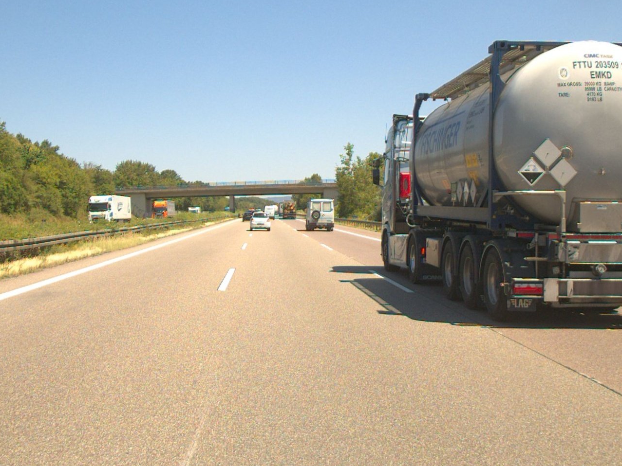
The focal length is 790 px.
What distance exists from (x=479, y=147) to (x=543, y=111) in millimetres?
2694

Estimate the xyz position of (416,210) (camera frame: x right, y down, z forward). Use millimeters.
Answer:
(2609, -535, 19561)

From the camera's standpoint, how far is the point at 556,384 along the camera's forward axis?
743cm

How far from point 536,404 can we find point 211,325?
530 centimetres

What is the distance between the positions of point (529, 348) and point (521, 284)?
5.47 ft

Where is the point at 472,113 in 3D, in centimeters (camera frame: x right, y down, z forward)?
(263, -186, 1287)

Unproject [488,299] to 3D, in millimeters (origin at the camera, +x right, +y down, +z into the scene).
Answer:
(2702, 973, 12169)

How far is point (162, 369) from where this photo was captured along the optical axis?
7.77 metres

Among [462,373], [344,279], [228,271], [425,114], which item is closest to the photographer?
[462,373]

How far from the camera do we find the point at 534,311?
399 inches

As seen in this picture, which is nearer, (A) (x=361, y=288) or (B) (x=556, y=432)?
(B) (x=556, y=432)

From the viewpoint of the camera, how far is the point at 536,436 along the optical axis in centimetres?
564

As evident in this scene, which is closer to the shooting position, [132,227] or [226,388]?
[226,388]

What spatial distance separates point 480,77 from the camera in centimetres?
1464

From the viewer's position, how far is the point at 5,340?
952cm

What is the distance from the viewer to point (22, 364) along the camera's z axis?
7.96 m

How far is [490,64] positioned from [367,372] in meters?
7.15

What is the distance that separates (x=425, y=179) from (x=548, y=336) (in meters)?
6.59

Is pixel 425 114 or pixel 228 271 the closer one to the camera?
pixel 425 114

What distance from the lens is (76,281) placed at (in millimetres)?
17562

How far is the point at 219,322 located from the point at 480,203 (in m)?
4.46

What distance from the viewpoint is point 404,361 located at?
8.44 meters

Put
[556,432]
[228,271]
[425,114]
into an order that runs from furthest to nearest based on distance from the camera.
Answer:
[228,271], [425,114], [556,432]
